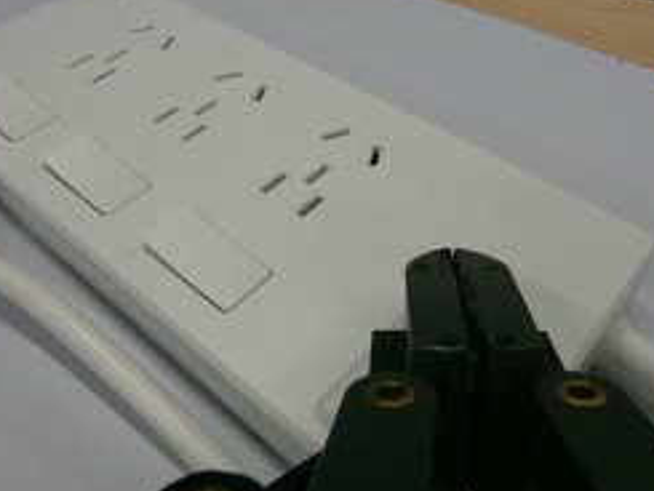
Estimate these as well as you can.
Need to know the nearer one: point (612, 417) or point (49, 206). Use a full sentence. Of point (612, 417) and point (49, 206), the camera is closer to point (612, 417).
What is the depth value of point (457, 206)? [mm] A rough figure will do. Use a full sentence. Point (457, 206) has a depth from the camera of 135 mm.
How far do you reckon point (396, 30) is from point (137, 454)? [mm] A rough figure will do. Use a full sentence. distance from point (396, 30) to point (137, 454) is roughly 182 mm
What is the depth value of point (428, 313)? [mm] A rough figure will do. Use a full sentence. Point (428, 313) lies at roughly 84 mm from the camera.
